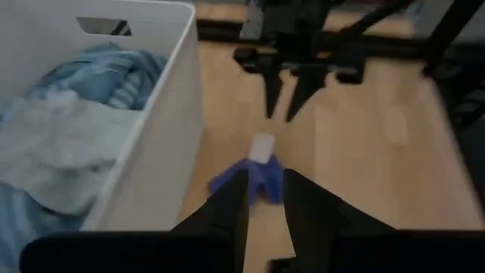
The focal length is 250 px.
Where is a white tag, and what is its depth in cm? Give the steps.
Location: (263, 140)
Opposite edges: (251, 144), (272, 150)
Size in pixels = √((272 - 251)² + (150 - 144)²) = 22 px
True size ≈ 3.6 cm
Distance = focal length × true size / size in pixels = 250 × 3.6 / 22 = 40.9 cm
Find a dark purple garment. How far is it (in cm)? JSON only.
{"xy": [265, 173], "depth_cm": 38.1}
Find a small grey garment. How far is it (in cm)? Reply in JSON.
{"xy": [64, 133], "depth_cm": 24.5}
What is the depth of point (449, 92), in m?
0.512
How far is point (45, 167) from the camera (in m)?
0.219
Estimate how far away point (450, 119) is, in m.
0.470
